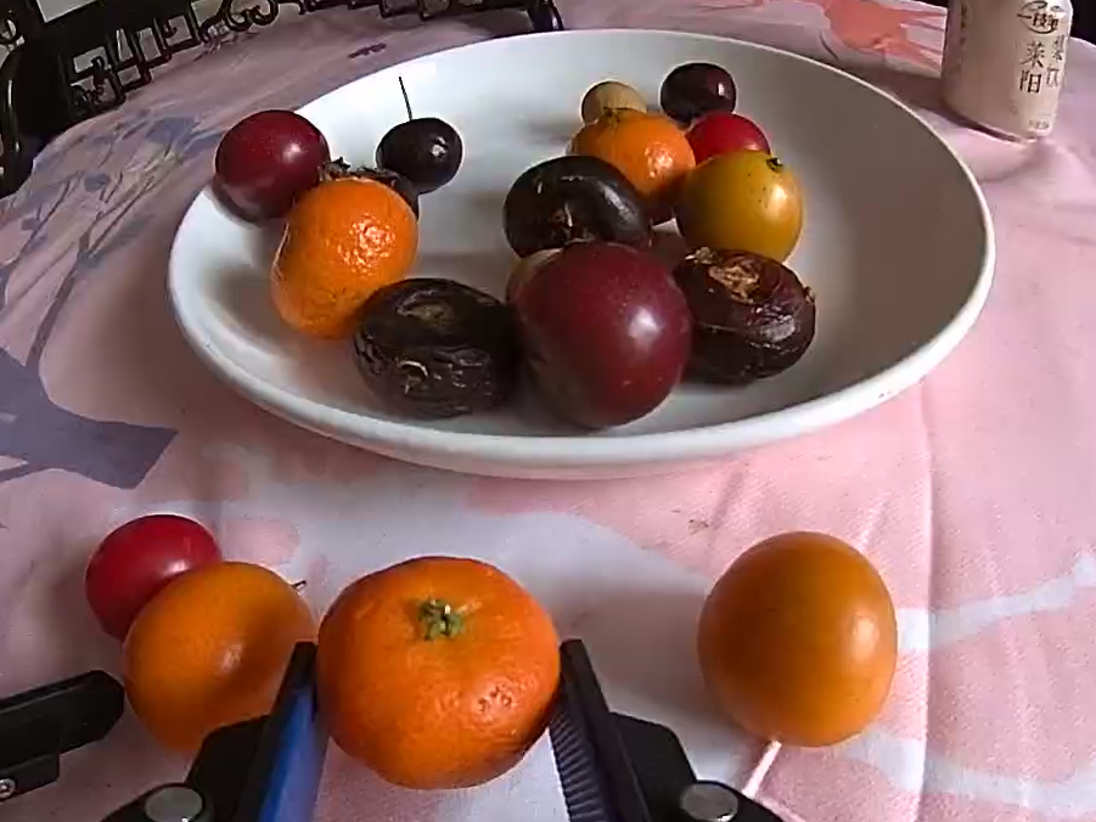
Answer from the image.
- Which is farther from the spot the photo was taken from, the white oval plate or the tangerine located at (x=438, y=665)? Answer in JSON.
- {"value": "white oval plate"}
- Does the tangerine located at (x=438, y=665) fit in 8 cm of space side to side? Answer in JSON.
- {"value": true}
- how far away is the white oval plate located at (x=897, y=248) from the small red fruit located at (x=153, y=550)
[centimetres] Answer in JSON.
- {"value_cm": 21.9}
